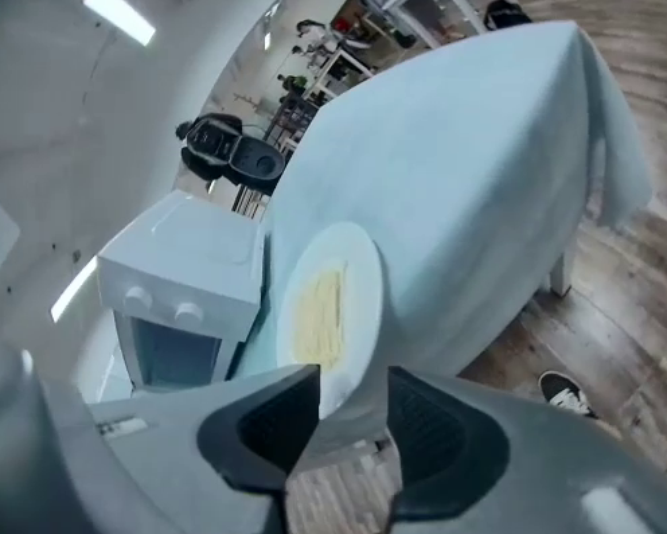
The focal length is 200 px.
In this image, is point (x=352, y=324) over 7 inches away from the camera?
Nope.

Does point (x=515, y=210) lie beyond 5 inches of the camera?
Nope.

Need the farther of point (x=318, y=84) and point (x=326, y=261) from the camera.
Point (x=318, y=84).

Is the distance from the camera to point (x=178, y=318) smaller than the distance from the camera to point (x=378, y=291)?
Nope.

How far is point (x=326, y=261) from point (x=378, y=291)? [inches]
2.8 inches.

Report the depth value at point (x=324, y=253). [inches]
6.9 inches.

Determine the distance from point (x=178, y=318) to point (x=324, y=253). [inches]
9.2 inches.

